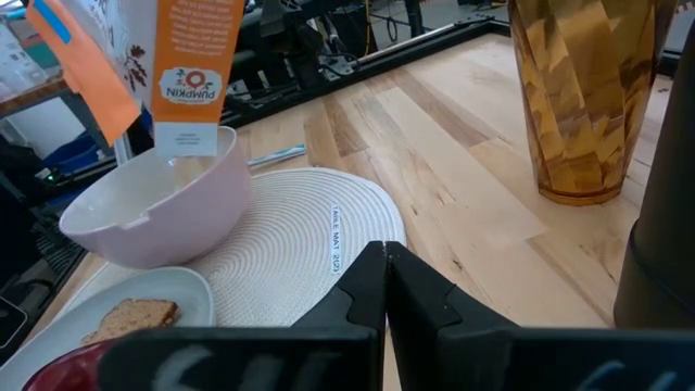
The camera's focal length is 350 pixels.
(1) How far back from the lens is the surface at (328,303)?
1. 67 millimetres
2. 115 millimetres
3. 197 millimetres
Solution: 1
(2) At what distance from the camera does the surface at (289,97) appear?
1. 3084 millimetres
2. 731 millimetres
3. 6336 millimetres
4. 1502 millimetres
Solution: 2
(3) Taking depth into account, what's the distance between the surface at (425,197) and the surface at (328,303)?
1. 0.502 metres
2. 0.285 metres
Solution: 2
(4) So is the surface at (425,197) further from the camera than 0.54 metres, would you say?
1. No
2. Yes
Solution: 1
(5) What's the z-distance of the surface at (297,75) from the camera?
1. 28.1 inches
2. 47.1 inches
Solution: 1
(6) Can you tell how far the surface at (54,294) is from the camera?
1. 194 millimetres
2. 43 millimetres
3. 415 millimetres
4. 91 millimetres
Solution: 3
